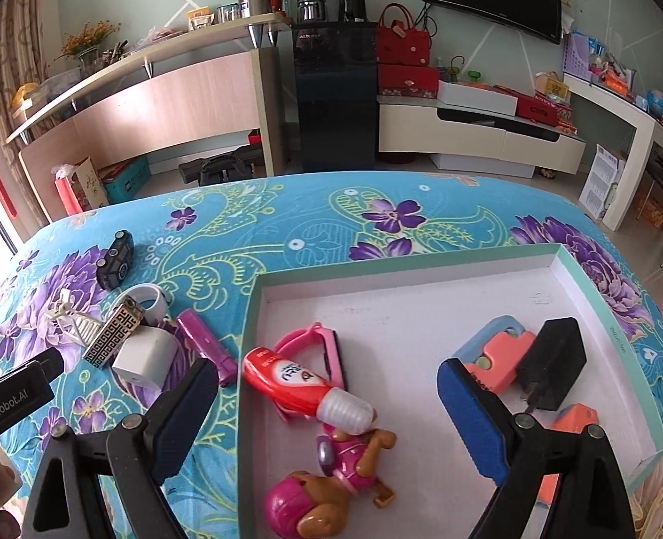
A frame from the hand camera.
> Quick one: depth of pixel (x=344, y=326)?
approx. 20.8 centimetres
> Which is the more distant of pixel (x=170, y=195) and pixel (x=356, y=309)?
pixel (x=170, y=195)
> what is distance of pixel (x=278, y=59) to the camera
approx. 106.0 centimetres
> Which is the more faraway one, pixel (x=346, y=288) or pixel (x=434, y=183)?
pixel (x=434, y=183)
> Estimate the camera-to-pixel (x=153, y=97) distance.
approx. 102.9 centimetres
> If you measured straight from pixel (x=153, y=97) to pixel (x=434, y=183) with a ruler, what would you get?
approx. 142.5 centimetres
